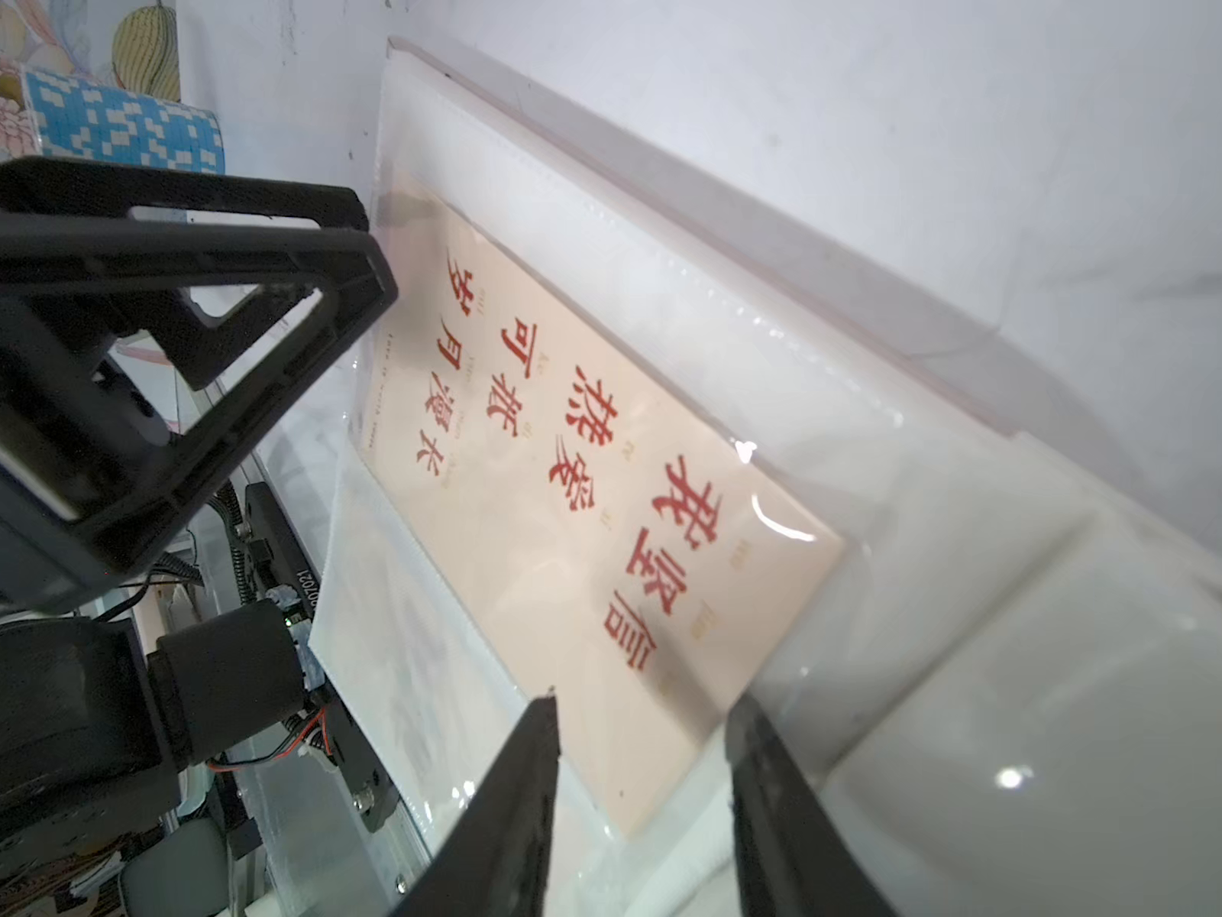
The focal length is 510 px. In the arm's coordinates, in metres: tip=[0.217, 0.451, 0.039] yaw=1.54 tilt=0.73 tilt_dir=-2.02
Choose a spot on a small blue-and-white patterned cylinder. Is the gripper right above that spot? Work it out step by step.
Small blue-and-white patterned cylinder: pixel (127, 123)
Spot straight below the gripper: (675, 702)
Error right in the image ≈ -0.291 m
Error up in the image ≈ 0.157 m
Image right, in the arm's axes = (cos(yaw), sin(yaw)) = (cos(1.54), sin(1.54)) = (0.031, 1.000)
Image up, in the arm's axes = (-sin(yaw), cos(yaw)) = (-1.000, 0.031)
Move = error right * image right + error up * image up = -0.291 * (0.031, 1.000) + 0.157 * (-1.000, 0.031) = (-0.166, -0.286) m
New position = tip + move = (0.217, 0.451) + (-0.166, -0.286) = (0.051, 0.165) m
Length of the move = sqrt((-0.166)^2 + (-0.286)^2) = 0.331 m
Lined up (within 0.02 m)? 0.331 >= 0.02, so no
